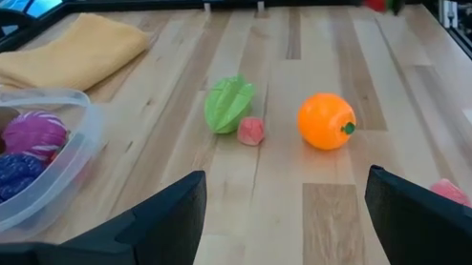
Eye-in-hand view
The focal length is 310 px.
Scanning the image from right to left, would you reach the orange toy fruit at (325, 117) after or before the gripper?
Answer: Before.
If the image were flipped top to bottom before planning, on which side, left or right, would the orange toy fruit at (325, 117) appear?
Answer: Right.
